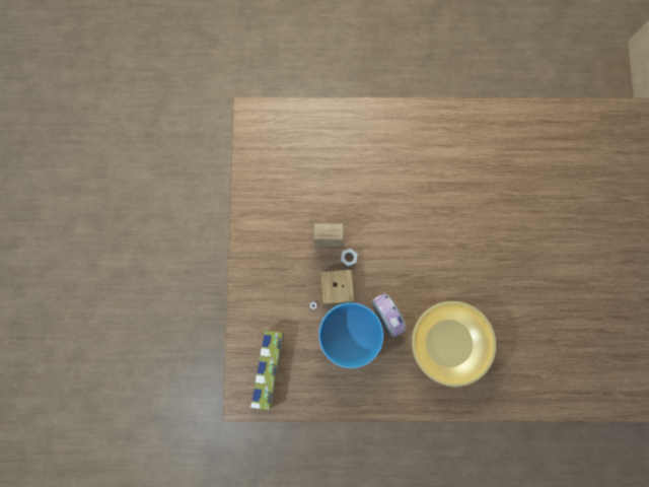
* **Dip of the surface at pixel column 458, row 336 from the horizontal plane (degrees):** 0 degrees
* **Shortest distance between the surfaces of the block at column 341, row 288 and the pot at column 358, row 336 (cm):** 0.7 cm
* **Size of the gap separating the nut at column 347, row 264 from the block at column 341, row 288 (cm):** 1.1 cm
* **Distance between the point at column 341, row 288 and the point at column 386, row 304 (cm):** 10.6 cm
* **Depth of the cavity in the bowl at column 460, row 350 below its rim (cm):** 4.0 cm
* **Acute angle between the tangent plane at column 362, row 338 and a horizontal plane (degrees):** 0 degrees
